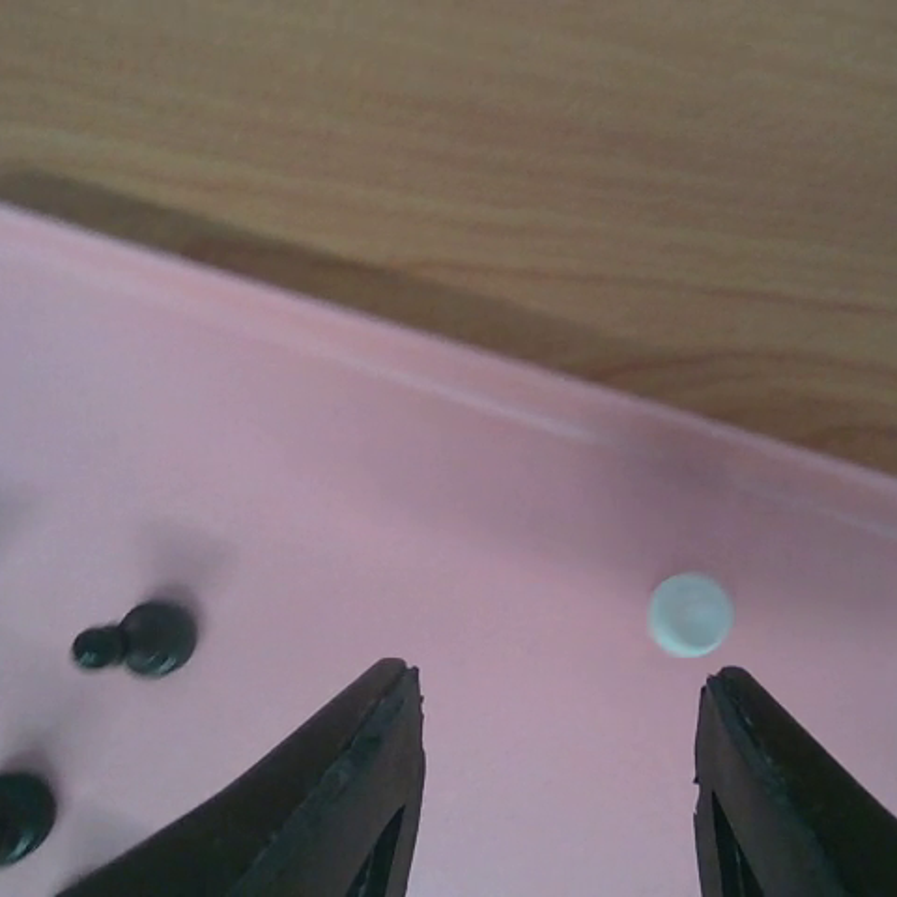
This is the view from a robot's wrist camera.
Along the direction of approach, how far does the pawn at column 152, row 640 lie ahead of the tips? Use centimeters. Answer in JSON.

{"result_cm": 4.1}

Check whether the pawn at column 152, row 640 lies right of the TCP. Answer in JSON.

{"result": false}

